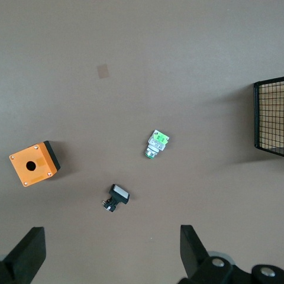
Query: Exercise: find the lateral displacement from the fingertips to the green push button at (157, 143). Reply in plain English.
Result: Lining my fingers up with the green push button at (157, 143) takes a sideways move of 0.075 meters right.
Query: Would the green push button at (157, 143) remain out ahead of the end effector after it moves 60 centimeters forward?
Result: no
